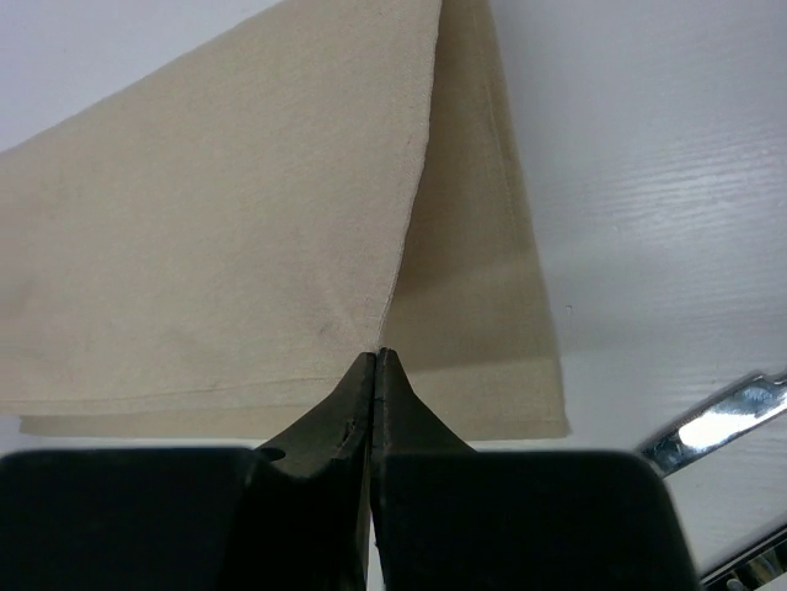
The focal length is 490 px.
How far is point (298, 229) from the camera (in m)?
0.282
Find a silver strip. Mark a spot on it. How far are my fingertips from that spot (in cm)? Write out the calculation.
Where the fingertips would meet: at (378, 362), depth ≈ 14.9 cm
Silver strip: at (755, 400), depth ≈ 21.0 cm
Forward = object depth - fingertip depth = 21.0 - 14.9 = 6.1 cm
Right of the fingertips ≈ 16.2 cm
Down from the fingertips ≈ 2.5 cm
Straight-line distance = sqrt(forward^2 + right^2 + down^2) = sqrt(6.1^2 + 16.2^2 + 2.5^2) = 17.5 cm
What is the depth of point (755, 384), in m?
0.209
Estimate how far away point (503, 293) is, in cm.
24.5
